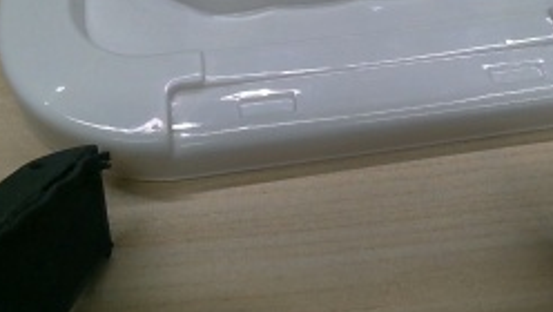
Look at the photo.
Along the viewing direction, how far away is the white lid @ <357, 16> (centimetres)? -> approx. 11.5 centimetres
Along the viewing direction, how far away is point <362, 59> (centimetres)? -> approx. 10.5 centimetres
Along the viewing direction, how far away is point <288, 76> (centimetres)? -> approx. 10.3 centimetres
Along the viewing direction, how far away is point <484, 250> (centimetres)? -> approx. 9.9 centimetres
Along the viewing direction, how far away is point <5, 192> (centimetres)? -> approx. 7.1 centimetres
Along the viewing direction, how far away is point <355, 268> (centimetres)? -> approx. 9.9 centimetres
